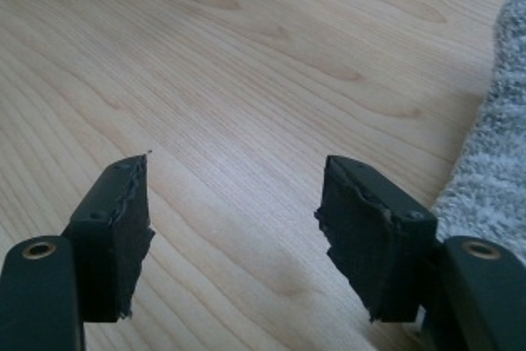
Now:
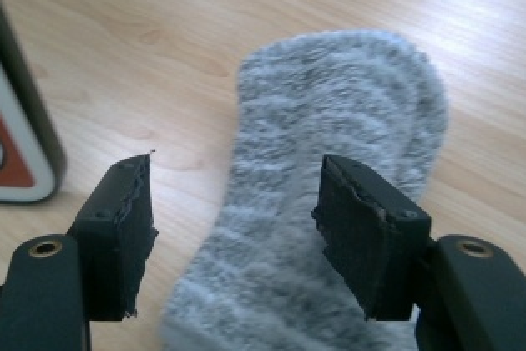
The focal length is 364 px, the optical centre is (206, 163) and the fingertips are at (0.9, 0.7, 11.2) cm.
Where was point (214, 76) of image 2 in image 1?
[429, 21]
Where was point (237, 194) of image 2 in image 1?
[493, 142]
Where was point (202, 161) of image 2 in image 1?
[419, 109]
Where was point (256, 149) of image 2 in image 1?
out of view
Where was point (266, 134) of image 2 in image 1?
out of view
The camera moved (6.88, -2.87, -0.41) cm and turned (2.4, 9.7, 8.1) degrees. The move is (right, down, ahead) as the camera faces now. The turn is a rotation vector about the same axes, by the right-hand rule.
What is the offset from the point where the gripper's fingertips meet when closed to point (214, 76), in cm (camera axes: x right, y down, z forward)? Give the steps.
In image 1: (429, 21)
Lens distortion: small
Without the rotation = (429, 21) rotated by (-2.4, -9.7, -8.1) degrees = (331, 25)
Parallax in x = 331 − 214 = 117 px
Pixels from centre = 331 − 206 = 125 px
Depth = (focal length × move right − pixels from centre × move ahead) ÷ parallax = (364 × 6.88 − 125 × (-0.41)) ÷ 117 = (2504.32 − (-51.25)) ÷ 117 = 2555.57 ÷ 117 = 21.8 cm
Right of the camera = (x − centre x) × depth ÷ focal length = (214 − 206) × 21.8 ÷ 364 = 0.5 cm
Down from the camera = (y − centre y) × depth ÷ focal length = (76 − 163) × 21.8 ÷ 364 = -5.2 cm
Offset = (right, down, depth) − fingertips = (0.5, -5.2, 21.8) − (0.9, 0.7, 11.2) = (-0.4, -5.9, 10.6) cm
Would the fingertips close on that exact spot? no
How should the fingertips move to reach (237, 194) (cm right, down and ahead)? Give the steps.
In image 1: (493, 142)
Lens distortion: small
Without the rotation = (493, 142) rotated by (-2.4, -9.7, -8.1) degrees = (400, 127)
Parallax in x = 400 − 237 = 163 px
Pixels from centre = 400 − 206 = 194 px
Depth = (focal length × move right − pixels from centre × move ahead) ÷ parallax = (364 × 6.88 − 194 × (-0.41)) ÷ 163 = (2504.32 − (-79.54)) ÷ 163 = 2583.86 ÷ 163 = 15.9 cm
Right of the camera = (x − centre x) × depth ÷ focal length = (237 − 206) × 15.9 ÷ 364 = 1.4 cm
Down from the camera = (y − centre y) × depth ÷ focal length = (194 − 163) × 15.9 ÷ 364 = 1.4 cm
Offset = (right, down, depth) − fingertips = (1.4, 1.4, 15.9) − (0.9, 0.7, 11.2) = (0.5, 0.7, 4.7) cm
Would the fingertips close on that exact spot? no
